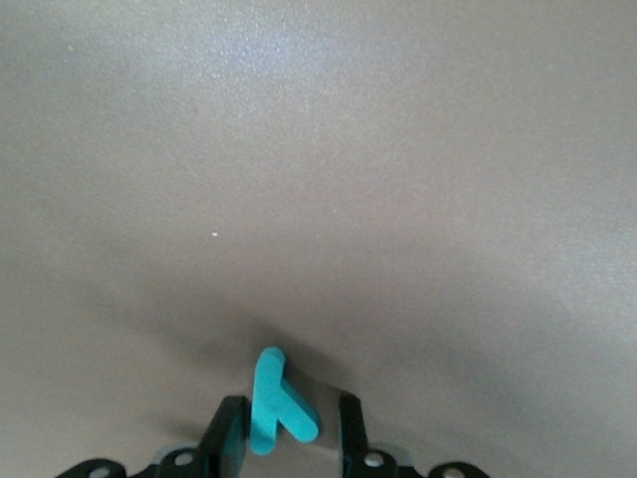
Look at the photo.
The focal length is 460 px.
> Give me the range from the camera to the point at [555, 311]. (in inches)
The depth is 5.9 inches.
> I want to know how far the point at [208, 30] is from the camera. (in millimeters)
Looks like 139 millimeters.
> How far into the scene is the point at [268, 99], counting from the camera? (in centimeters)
Around 14.1 centimeters.
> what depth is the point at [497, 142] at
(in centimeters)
Estimated at 14.3 centimeters.
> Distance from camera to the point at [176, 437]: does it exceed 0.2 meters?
no
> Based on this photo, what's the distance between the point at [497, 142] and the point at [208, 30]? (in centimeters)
9.4 centimeters or so.
